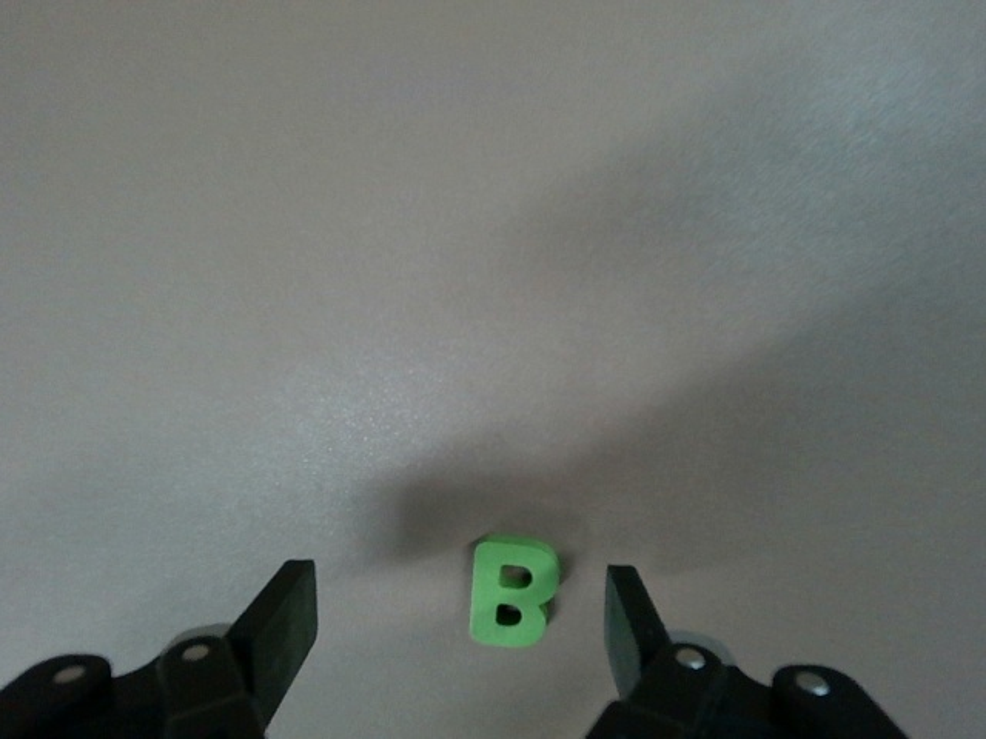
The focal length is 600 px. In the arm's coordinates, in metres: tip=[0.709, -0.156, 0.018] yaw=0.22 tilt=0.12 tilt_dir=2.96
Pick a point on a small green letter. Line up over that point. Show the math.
Small green letter: at (515, 568)
Where the gripper would land: (468, 583)
Gap right in the picture ~ 0.013 m
Gap up in the picture ~ 0.002 m
Picture right, in the arm's axes = (cos(yaw), sin(yaw)) = (cos(0.22), sin(0.22)) = (0.976, 0.218)
Picture up, in the arm's axes = (-sin(yaw), cos(yaw)) = (-0.218, 0.976)
Move = gap right * picture right + gap up * picture up = 0.013 * (0.976, 0.218) + 0.002 * (-0.218, 0.976) = (0.012, 0.005) m
Target = tip + move = (0.709, -0.156) + (0.012, 0.005) = (0.721, -0.151) m
Length of the move = sqrt(0.012**2 + 0.005**2) = 0.013 m
Lined up before moving (within 0.02 m)? 0.013 < 0.02, so yes
